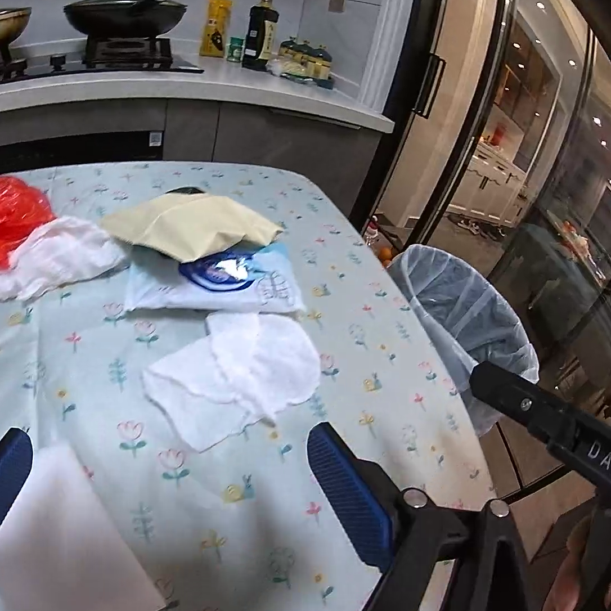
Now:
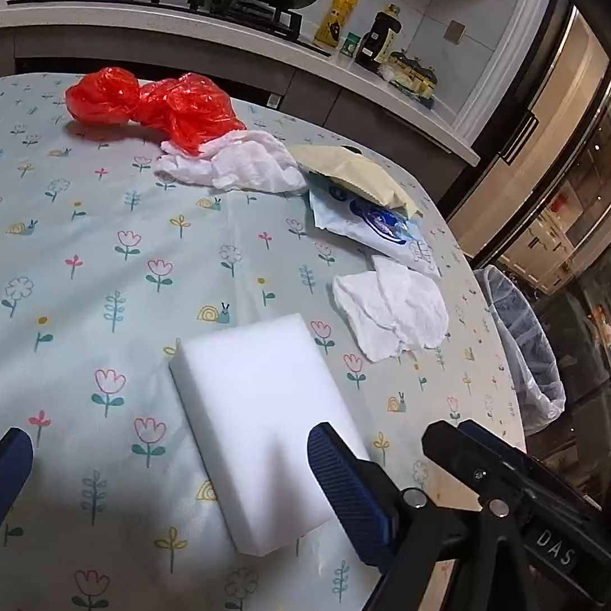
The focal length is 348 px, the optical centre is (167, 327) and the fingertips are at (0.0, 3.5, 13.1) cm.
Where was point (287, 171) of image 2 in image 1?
[102, 250]
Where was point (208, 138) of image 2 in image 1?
[17, 244]
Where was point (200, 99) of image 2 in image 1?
out of view
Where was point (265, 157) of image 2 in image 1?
[67, 247]
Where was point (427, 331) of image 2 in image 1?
[292, 384]
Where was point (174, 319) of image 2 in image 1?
out of view
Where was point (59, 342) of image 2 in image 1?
out of view
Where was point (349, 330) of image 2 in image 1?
[168, 421]
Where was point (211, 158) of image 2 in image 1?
[15, 268]
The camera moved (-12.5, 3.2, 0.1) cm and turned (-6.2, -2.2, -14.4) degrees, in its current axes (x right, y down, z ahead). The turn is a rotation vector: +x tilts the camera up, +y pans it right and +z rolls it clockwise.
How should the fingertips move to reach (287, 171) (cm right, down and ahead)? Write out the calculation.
Match in image 1: (102, 250)
Lens distortion: too large to triangulate
Depth by eye ≈ 26.5 cm
Right of the camera ≈ 10.4 cm
Down from the camera ≈ -13.4 cm
From the fingertips = (right, down, depth) - fingertips = (10.4, -13.4, 26.5) - (0.0, 3.5, 13.1) = (10.4, -16.9, 13.4) cm
Would the fingertips close on that exact spot? no
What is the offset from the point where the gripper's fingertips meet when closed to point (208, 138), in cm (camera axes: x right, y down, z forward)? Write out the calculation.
Match in image 1: (17, 244)
Lens distortion: too large to triangulate
Depth by eye ≈ 25.5 cm
Right of the camera ≈ 3.4 cm
Down from the camera ≈ -15.6 cm
From the fingertips = (right, down, depth) - fingertips = (3.4, -15.6, 25.5) - (0.0, 3.5, 13.1) = (3.4, -19.1, 12.4) cm
Would the fingertips close on that exact spot? no
